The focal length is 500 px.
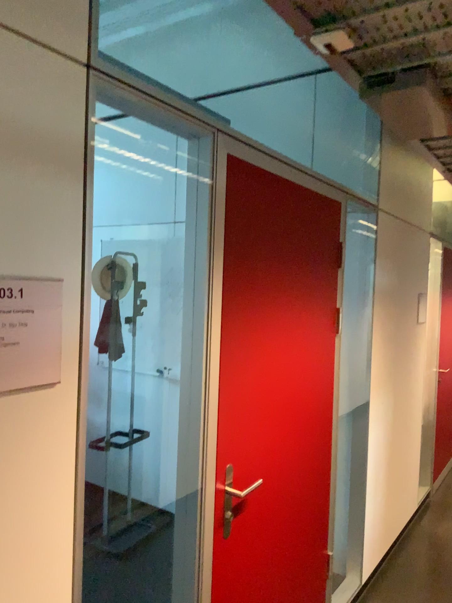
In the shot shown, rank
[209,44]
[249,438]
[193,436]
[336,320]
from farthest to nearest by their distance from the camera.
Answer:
[209,44], [336,320], [249,438], [193,436]

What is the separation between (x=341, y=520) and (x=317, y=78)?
8.31 feet

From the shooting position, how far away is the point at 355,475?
269 centimetres

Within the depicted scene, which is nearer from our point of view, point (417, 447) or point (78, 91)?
point (78, 91)

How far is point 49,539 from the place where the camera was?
3.36 feet

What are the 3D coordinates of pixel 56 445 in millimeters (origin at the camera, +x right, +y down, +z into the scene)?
(-349, 311, 1035)

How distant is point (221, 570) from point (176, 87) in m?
3.04

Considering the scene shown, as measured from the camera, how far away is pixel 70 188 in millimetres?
1039

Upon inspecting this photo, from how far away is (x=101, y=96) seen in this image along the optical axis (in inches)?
43.6

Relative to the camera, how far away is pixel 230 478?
158cm

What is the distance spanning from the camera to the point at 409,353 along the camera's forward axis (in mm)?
3420

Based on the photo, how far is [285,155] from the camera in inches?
117

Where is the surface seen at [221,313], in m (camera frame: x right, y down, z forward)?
(-0.01, 0.06, 1.51)

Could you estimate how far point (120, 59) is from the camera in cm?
347

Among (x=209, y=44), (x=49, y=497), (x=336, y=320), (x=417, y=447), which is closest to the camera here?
(x=49, y=497)

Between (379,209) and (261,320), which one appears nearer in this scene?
(261,320)

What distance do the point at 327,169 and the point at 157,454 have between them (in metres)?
2.24

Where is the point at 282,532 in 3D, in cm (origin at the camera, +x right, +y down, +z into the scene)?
(22, 90, 189)

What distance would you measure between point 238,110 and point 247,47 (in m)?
0.40

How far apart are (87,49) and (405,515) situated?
3694mm

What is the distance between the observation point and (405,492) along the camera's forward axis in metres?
3.56

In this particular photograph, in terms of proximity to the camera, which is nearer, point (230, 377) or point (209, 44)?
point (230, 377)

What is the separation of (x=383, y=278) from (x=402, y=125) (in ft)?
4.02
